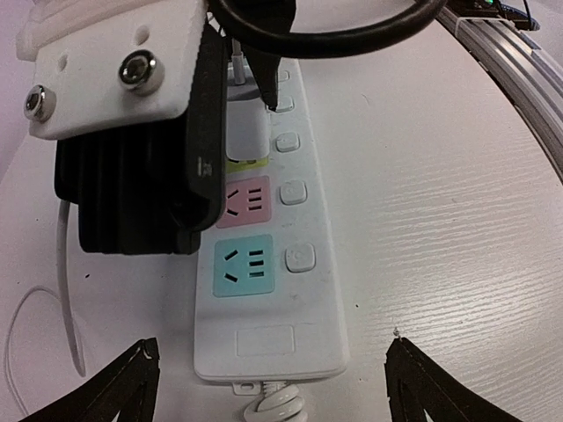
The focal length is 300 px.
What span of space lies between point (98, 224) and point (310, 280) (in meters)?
0.116

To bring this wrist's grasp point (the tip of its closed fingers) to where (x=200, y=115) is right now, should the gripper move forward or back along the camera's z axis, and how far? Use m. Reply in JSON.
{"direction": "back", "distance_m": 0.043}

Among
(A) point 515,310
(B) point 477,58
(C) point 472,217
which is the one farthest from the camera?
(B) point 477,58

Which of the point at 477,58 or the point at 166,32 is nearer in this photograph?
the point at 166,32

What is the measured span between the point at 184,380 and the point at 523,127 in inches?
13.23

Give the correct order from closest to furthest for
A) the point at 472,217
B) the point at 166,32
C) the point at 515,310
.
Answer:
the point at 166,32 → the point at 515,310 → the point at 472,217

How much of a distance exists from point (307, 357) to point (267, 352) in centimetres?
1.9

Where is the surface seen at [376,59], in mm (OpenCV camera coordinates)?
(112, -157, 283)

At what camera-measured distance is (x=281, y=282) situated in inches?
5.87

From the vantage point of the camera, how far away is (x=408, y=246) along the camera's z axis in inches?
6.84

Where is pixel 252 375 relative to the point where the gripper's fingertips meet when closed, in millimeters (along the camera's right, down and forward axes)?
(-9, 28, 33)

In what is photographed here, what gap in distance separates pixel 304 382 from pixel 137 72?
16.2cm

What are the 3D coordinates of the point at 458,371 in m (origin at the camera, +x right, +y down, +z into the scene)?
(0.103, 0.092, 0.127)

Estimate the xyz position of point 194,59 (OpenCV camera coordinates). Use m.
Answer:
(-0.012, -0.023, 0.043)

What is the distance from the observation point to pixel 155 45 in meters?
0.041

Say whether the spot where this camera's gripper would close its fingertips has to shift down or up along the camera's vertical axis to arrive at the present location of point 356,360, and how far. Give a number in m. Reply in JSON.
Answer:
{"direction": "down", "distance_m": 0.032}

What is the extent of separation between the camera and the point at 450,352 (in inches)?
5.27

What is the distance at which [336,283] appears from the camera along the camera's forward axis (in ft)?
0.470

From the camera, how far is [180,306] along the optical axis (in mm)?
186

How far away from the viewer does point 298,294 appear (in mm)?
144

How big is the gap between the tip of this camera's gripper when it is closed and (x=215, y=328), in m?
0.059

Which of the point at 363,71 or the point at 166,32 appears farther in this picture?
the point at 363,71

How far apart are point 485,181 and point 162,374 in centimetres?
26.0

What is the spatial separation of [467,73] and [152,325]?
1.202 ft

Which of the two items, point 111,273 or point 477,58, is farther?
point 477,58

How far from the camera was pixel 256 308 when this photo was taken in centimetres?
14.5

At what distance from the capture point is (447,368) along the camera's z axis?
0.130m
